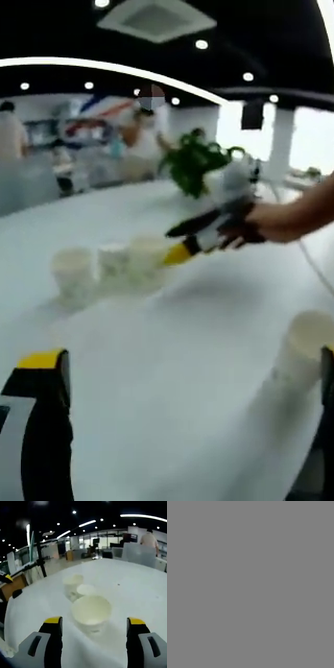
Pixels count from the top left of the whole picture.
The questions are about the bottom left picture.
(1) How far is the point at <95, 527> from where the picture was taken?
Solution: The camera is 4174 mm from the point at <95, 527>.
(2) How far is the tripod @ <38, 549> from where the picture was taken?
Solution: The camera is 531 mm from the tripod @ <38, 549>.
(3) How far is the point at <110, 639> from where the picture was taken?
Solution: The camera is 125 mm from the point at <110, 639>.
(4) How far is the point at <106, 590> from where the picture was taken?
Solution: The camera is 302 mm from the point at <106, 590>.
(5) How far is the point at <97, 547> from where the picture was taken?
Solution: The camera is 4301 mm from the point at <97, 547>.
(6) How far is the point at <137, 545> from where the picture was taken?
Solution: The camera is 606 mm from the point at <137, 545>.
